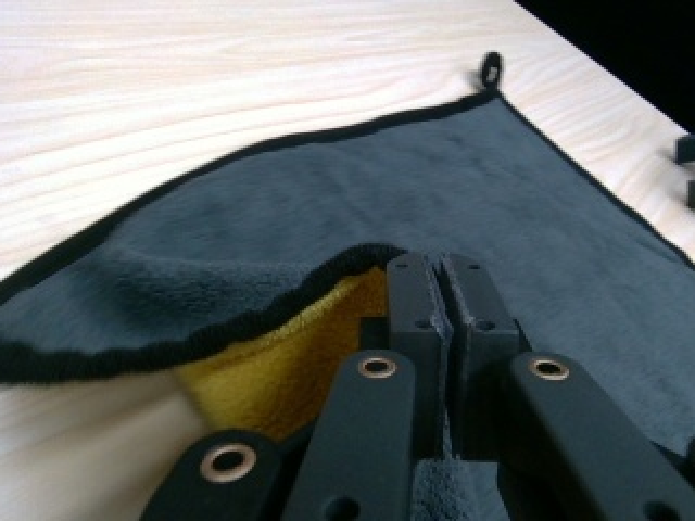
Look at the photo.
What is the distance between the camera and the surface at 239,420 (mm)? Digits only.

136

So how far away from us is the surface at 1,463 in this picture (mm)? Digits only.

129

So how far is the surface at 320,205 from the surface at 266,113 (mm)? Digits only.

69

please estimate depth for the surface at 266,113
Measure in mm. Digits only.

254

